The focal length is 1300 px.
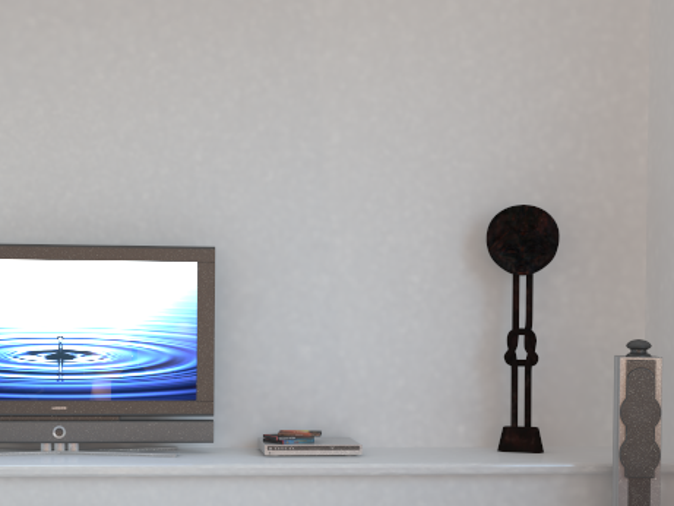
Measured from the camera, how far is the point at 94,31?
5.94 metres

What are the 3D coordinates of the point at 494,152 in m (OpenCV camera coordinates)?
(0.74, -0.47, 6.20)

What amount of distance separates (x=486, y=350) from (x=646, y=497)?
1.17 meters

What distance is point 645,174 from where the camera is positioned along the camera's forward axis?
630cm

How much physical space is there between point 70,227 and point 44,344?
1.93 ft

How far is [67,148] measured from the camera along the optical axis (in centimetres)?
590

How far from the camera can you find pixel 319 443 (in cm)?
568

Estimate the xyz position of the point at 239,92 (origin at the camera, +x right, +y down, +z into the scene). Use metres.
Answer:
(-0.45, -0.74, 6.03)

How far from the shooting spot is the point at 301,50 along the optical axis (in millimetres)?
6078

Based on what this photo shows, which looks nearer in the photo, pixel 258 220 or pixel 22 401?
pixel 22 401

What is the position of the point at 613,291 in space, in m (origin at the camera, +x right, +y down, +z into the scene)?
(1.32, 0.19, 6.25)

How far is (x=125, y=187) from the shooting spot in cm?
593

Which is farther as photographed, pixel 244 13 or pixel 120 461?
pixel 244 13

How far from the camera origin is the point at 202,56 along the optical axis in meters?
6.01

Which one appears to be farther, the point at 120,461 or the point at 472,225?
the point at 472,225

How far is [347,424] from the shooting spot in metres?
6.04

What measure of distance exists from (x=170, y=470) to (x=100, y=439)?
1.68 feet

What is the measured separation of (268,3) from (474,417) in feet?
7.08

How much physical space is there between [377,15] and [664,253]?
1728 millimetres

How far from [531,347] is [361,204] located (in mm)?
1026

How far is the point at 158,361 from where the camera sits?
18.6ft
